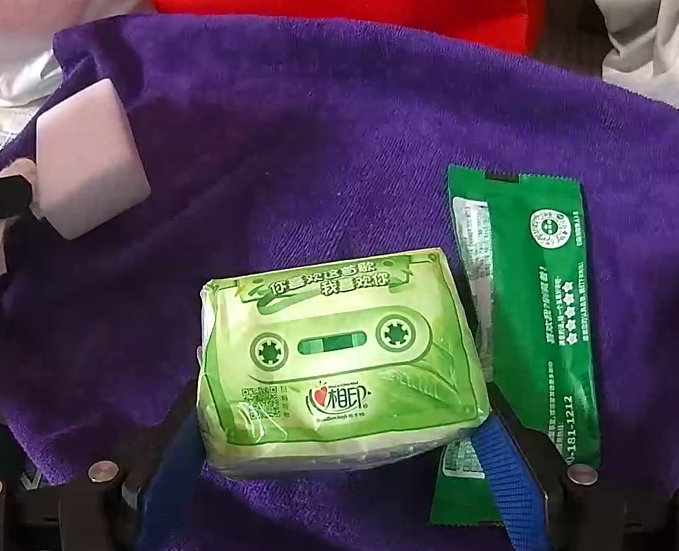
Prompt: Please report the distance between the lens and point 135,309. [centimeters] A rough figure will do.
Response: Approximately 16 centimeters.

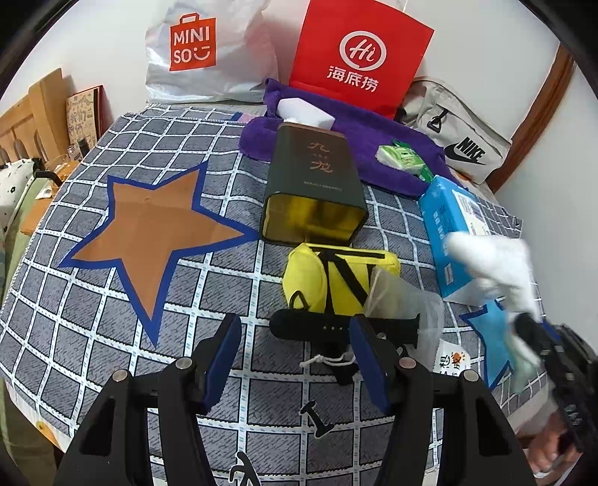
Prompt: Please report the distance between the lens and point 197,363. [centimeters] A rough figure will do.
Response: Approximately 7 centimeters.

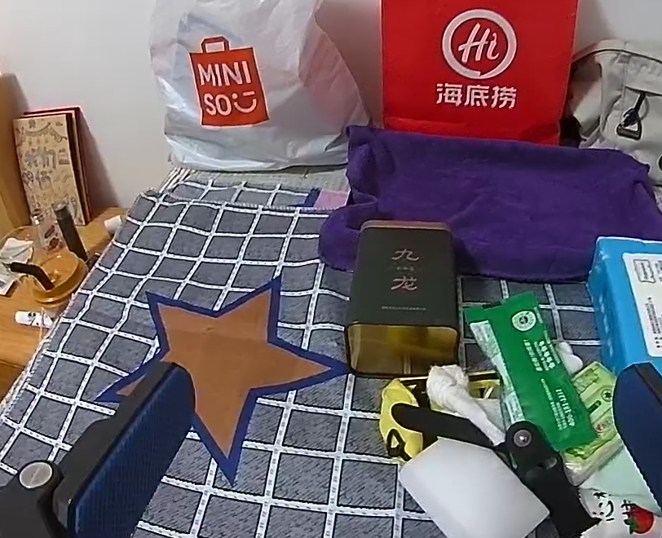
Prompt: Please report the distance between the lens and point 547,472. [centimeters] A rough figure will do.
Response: Approximately 26 centimeters.

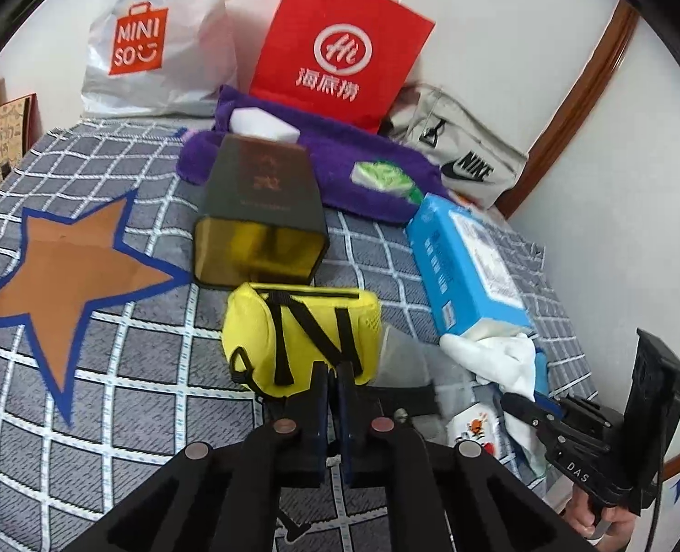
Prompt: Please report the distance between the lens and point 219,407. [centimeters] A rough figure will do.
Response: Approximately 13 centimeters.

